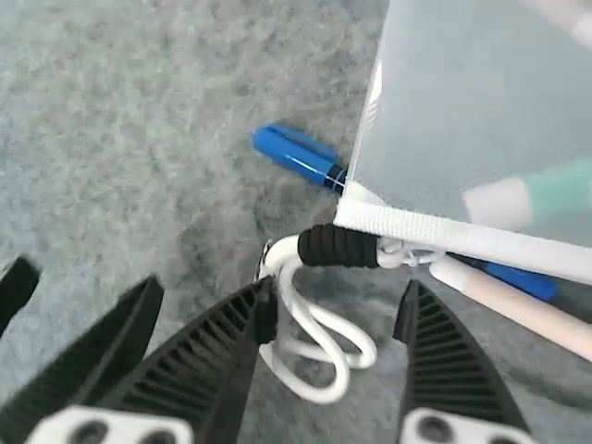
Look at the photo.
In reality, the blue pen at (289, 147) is 1.7 cm wide.
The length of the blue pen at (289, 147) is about 4.8 cm.
